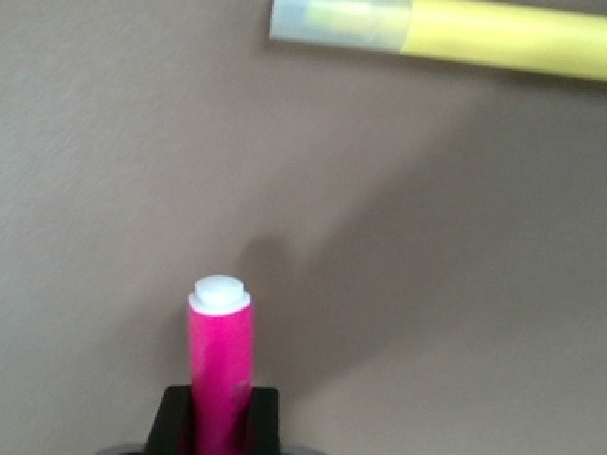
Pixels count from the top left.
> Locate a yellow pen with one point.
column 535, row 40
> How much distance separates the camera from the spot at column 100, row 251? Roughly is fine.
17 cm.
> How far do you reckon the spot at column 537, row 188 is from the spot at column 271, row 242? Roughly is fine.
8 cm.
